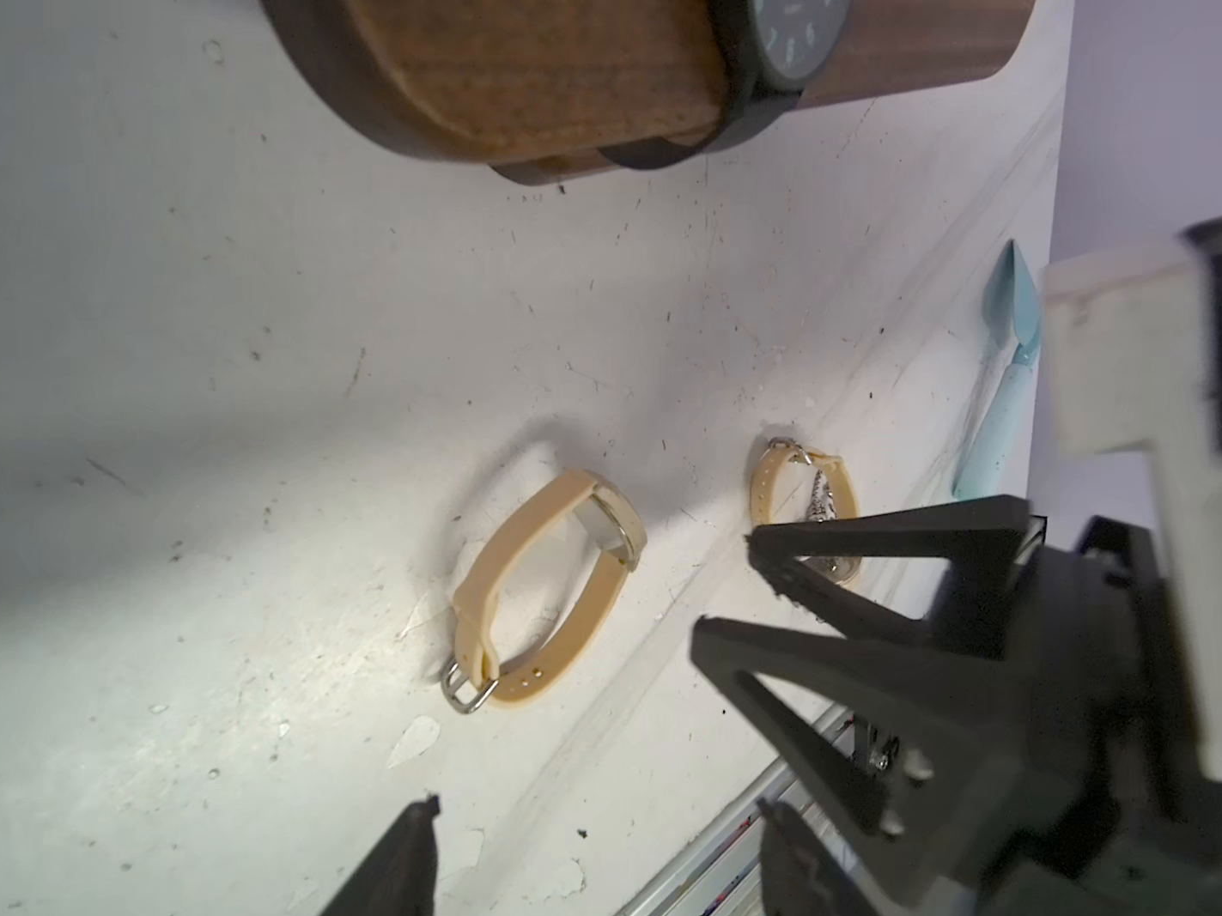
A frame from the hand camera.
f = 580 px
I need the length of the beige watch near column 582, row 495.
8.4 cm
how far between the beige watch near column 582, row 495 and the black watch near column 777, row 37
10.9 cm
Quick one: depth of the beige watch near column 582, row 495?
17.3 cm
